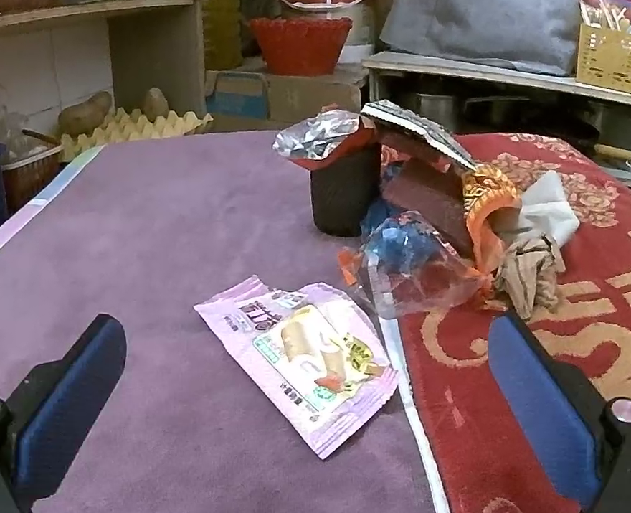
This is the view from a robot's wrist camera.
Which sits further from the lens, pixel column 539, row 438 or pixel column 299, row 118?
pixel column 299, row 118
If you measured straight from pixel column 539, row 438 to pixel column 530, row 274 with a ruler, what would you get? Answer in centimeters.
18.9 centimeters
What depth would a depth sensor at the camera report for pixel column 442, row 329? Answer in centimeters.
26.4 centimeters
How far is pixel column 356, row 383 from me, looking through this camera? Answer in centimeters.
20.8 centimeters
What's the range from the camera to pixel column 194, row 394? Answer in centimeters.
22.0 centimeters
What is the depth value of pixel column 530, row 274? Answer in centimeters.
25.1 centimeters
